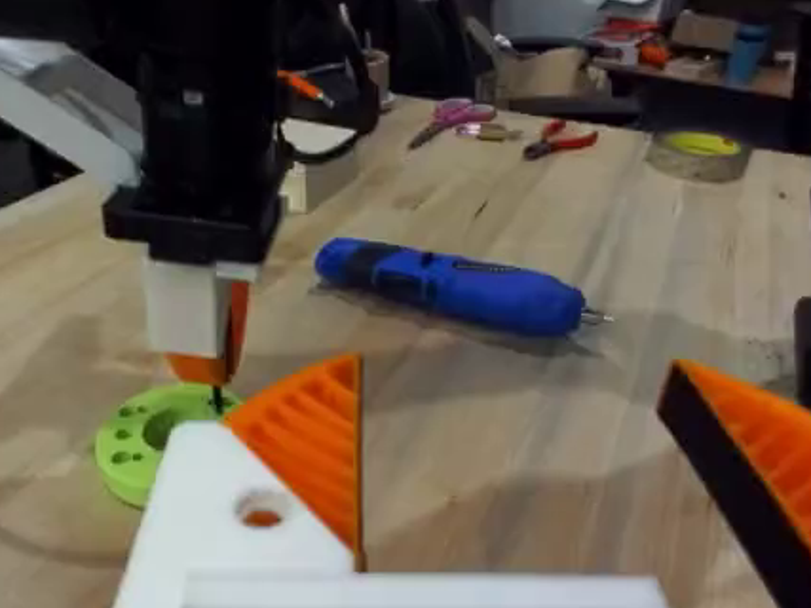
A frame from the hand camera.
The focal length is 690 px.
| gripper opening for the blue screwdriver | 1.7 inches |
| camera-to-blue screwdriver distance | 19.1 inches |
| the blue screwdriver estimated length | 9.1 inches |
